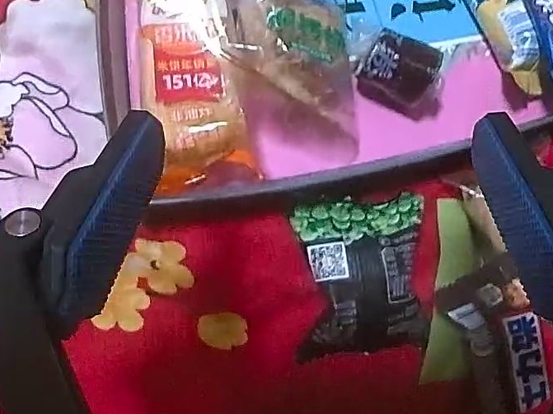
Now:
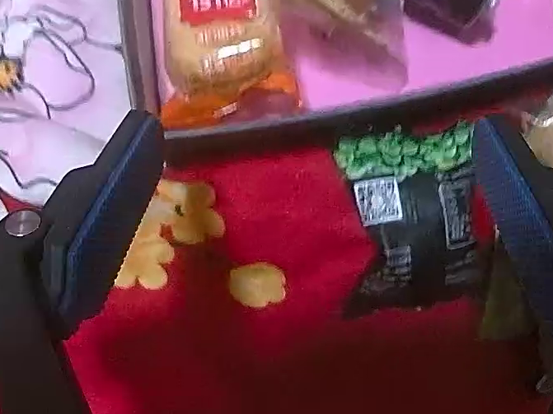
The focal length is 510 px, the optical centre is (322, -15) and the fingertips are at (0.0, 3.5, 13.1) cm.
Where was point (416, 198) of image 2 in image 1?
[361, 260]
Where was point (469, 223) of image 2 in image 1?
[408, 282]
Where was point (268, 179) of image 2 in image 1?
[232, 240]
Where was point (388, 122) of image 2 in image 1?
[339, 192]
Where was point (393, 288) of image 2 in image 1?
[341, 337]
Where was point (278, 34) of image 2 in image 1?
[242, 115]
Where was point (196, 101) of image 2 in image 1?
[170, 171]
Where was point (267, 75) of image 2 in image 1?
[231, 151]
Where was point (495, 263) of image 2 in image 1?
[435, 315]
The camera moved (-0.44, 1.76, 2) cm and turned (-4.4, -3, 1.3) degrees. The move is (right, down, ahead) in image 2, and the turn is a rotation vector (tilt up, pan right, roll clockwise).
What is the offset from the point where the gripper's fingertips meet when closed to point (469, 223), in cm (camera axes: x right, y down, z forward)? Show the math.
In image 1: (408, 282)
Lens distortion: large, but it has little effect on this depth
With the camera's turn undone = (408, 282) rotated by (4.4, 3, -1.3) degrees = (438, 232)
Parallax in x = 438 - 469 = -31 px
Pixels from centre = 438 - 322 = 116 px
Depth = (focal length * move right - pixels from centre * move ahead) / parallax = (510 * (-0.44) - 116 * 2) / (-31) = (-224.4 - 232) / (-31) = -456.4 / (-31) = 14.7 cm
Right of the camera ~ 4.7 cm
Down from the camera ~ 7.7 cm
From the fingertips = (right, down, depth) - fingertips = (4.7, 7.7, 14.7) - (0.0, 3.5, 13.1) = (4.7, 4.2, 1.6) cm
Between the fingers? no
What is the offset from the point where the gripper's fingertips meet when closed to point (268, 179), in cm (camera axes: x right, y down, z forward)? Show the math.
In image 1: (232, 240)
Lens distortion: too large to triangulate
Estimated depth ~ 15.2 cm
Right of the camera ~ -1.7 cm
Down from the camera ~ 6.1 cm
From the fingertips = (right, down, depth) - fingertips = (-1.7, 6.1, 15.2) - (0.0, 3.5, 13.1) = (-1.7, 2.6, 2.1) cm
Between the fingers? no
